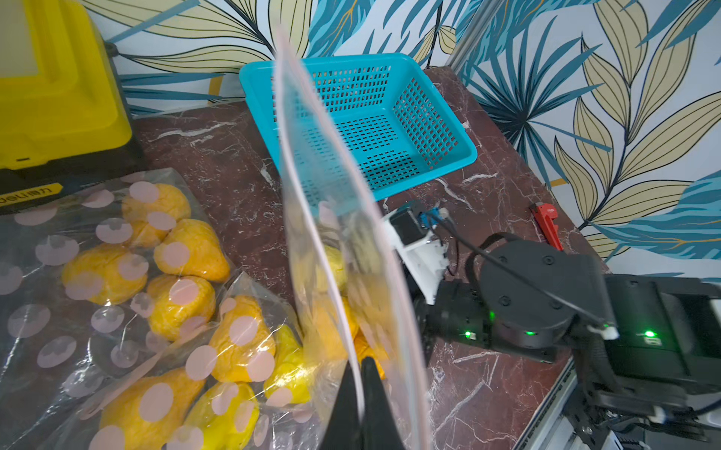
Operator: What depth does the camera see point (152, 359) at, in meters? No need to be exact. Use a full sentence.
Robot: Point (152, 359) has a depth from the camera of 0.24 m.
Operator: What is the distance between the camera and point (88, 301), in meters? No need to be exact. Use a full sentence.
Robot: The estimated depth of point (88, 301) from the camera is 0.24 m.
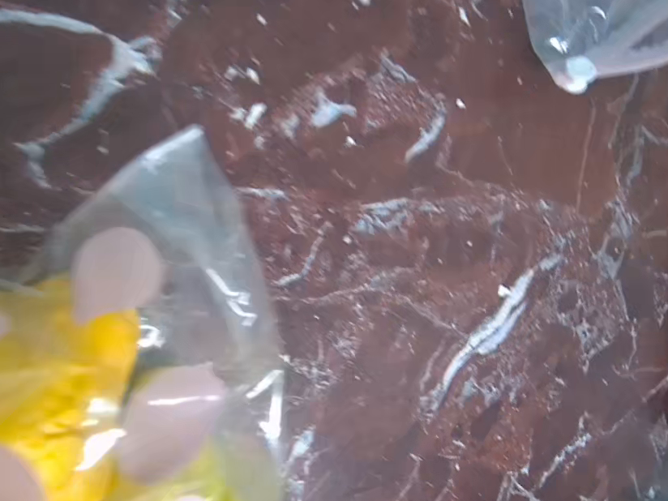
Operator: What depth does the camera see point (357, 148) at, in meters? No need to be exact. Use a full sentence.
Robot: Point (357, 148) has a depth from the camera of 0.27 m.
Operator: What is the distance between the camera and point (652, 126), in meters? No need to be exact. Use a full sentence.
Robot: The estimated depth of point (652, 126) from the camera is 0.43 m.
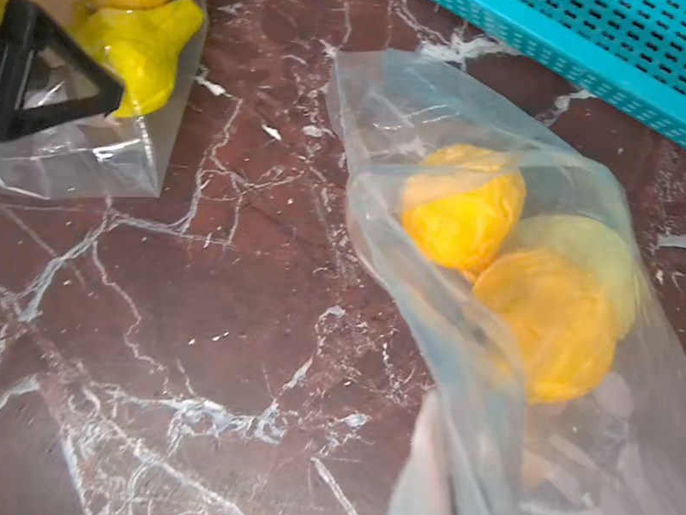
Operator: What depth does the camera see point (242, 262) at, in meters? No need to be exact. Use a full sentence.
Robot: Point (242, 262) has a depth from the camera of 0.40 m.
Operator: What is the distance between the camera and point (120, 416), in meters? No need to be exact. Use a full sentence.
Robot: The estimated depth of point (120, 416) from the camera is 0.41 m.
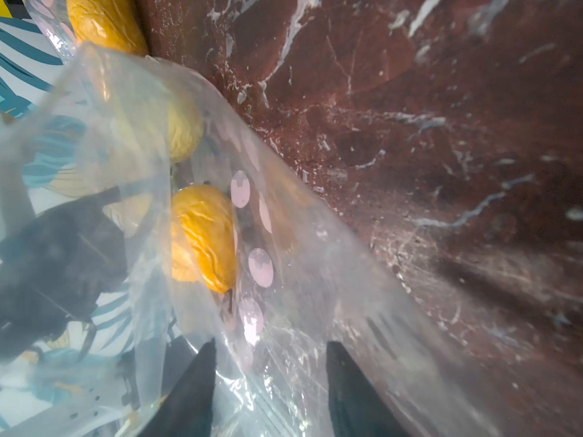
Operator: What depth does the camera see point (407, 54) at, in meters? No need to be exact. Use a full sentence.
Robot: Point (407, 54) has a depth from the camera of 0.09 m.
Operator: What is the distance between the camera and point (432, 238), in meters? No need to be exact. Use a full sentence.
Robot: The estimated depth of point (432, 238) from the camera is 0.10 m.
